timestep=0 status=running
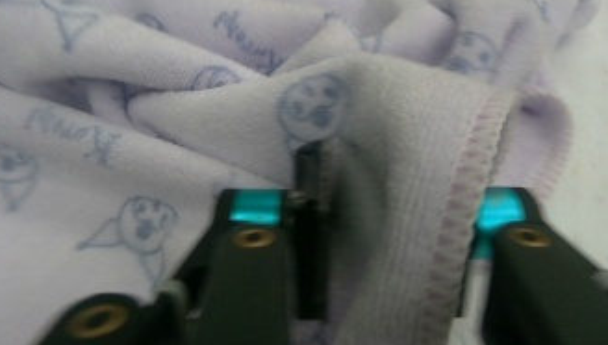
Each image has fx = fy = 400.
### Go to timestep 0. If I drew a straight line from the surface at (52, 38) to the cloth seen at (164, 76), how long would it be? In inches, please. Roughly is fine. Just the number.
1

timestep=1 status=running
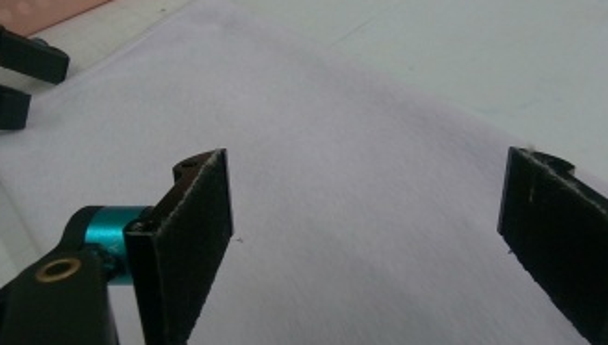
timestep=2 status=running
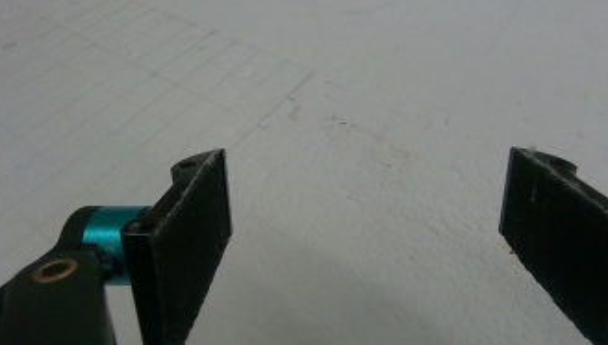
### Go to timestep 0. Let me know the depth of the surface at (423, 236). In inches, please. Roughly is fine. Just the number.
3

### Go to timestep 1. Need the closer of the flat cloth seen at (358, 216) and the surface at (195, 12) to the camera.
flat cloth seen at (358, 216)

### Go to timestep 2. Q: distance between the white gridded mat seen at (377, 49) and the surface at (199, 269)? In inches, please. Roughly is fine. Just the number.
7

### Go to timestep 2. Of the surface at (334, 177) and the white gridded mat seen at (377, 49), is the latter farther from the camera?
yes

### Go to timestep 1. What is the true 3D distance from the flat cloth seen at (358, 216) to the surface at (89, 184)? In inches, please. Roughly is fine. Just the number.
6

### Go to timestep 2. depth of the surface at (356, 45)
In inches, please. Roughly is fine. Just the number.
9

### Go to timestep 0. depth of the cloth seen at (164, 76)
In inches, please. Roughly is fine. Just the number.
5

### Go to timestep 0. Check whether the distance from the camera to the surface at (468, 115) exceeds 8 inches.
no

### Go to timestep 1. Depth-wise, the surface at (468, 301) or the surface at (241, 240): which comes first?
surface at (468, 301)

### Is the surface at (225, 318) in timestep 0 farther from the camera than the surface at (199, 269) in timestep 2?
no

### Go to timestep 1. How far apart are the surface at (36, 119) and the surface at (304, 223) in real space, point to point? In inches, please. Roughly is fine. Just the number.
8

